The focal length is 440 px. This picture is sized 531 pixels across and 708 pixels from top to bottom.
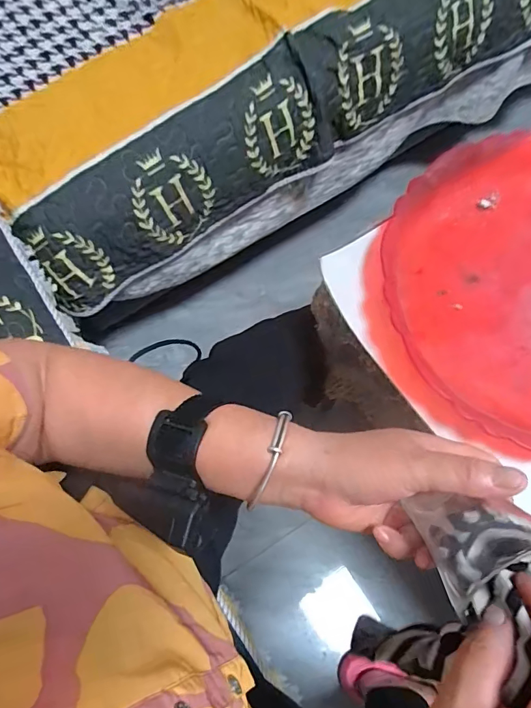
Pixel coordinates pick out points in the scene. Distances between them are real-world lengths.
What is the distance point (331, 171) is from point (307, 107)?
0.534 feet

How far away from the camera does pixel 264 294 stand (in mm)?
1096

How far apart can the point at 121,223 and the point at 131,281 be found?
102 millimetres

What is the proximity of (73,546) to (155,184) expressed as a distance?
0.623 metres

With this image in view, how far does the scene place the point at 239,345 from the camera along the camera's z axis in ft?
2.026

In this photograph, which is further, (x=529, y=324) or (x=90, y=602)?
(x=529, y=324)

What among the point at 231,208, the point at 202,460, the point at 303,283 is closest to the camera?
the point at 202,460

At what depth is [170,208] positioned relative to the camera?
29.51 inches

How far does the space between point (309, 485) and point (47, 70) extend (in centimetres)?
78.2

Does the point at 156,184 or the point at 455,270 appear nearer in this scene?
the point at 455,270

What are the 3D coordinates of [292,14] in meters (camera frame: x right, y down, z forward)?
(0.038, -0.469, 0.815)

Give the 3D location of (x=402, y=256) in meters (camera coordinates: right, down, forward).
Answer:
(0.141, -0.084, 0.500)

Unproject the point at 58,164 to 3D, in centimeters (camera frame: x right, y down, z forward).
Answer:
(-29.0, -23.8, 70.4)

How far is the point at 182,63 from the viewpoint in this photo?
0.786m

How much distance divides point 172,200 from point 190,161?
0.186ft

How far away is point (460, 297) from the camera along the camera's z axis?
49.3 centimetres

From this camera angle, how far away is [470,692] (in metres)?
0.171

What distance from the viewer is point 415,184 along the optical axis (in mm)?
530

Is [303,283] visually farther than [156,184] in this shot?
Yes

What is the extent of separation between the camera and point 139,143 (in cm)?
71.6

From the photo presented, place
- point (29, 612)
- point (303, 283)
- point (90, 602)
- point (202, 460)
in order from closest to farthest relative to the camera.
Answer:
point (29, 612) → point (90, 602) → point (202, 460) → point (303, 283)

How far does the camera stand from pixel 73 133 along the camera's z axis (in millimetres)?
719

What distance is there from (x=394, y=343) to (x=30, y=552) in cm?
38.9
